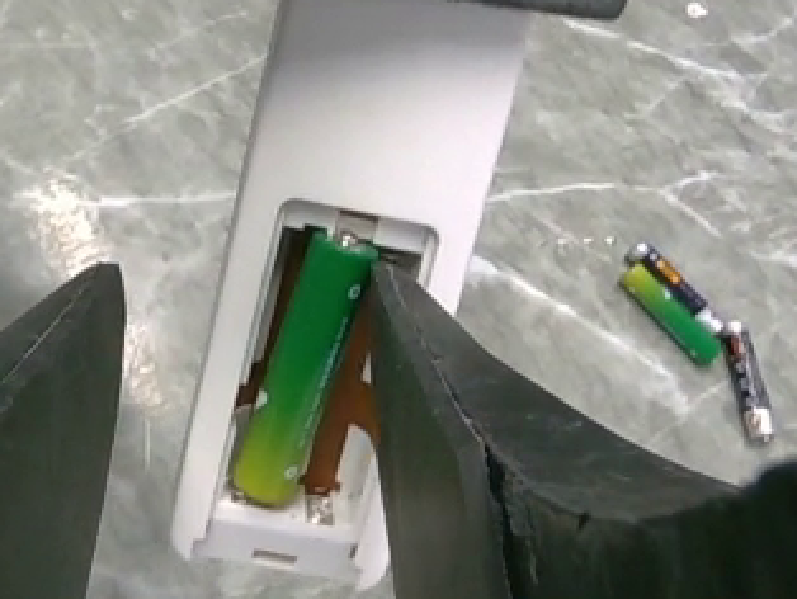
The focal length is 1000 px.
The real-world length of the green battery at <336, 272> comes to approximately 4.4 cm.
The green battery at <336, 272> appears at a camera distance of 14.7 cm.
